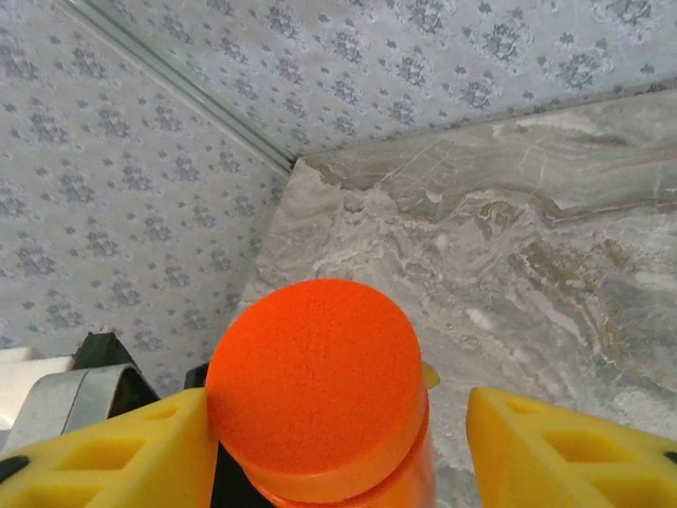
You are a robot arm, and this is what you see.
Q: Give me the direct distance from the point at <272, 313> to the point at <37, 259>. Give it in cm.
A: 62.2
Q: Give me the direct distance from the point at <511, 194> to the point at <89, 97>. Give it in cm.
A: 60.7
Q: Give me the direct distance from the point at <211, 28> to the point at <537, 363>. Give it in cm.
A: 58.3
Q: Need to know how much deeper the point at <211, 28> is than the point at <272, 313>. Give it in cm.
A: 46.9
Q: Work out how far the point at <492, 102> is from the camera's viewpoint. Give it in cm.
A: 52.0
Q: What depth would a depth sensor at the camera report for the point at <511, 194>? Give it in cm.
A: 46.8
Q: What's the z-distance of the point at <37, 259> from the camera? Give it in cm.
A: 57.2
Q: Say the depth of the point at <537, 363>. Give it in cm.
A: 37.5
